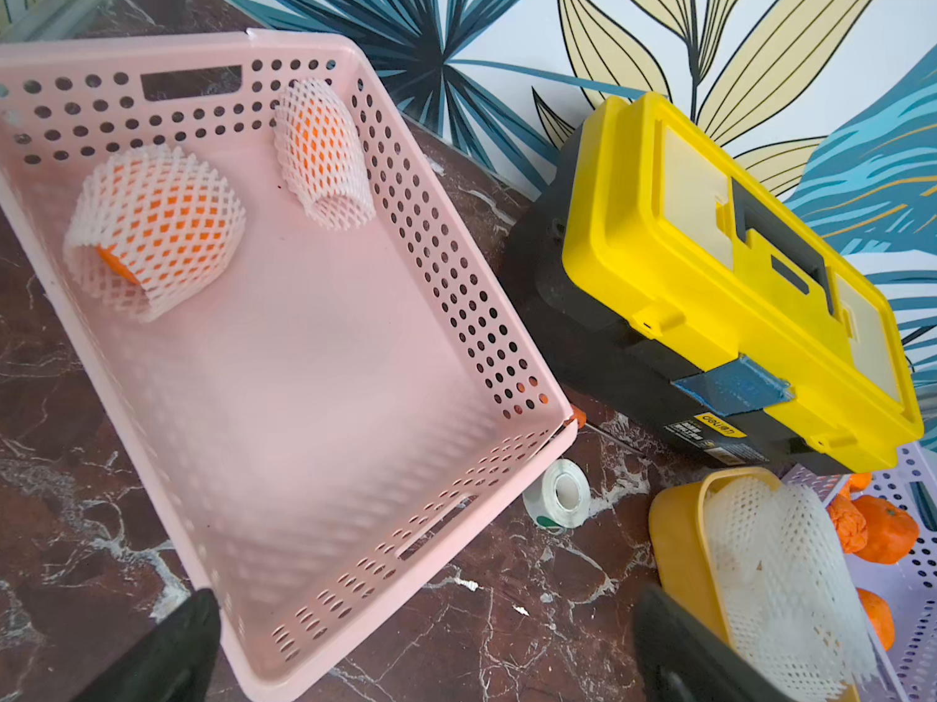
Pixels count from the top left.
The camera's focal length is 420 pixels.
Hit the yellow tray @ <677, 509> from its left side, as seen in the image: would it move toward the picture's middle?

no

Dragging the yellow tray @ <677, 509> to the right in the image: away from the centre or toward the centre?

away from the centre

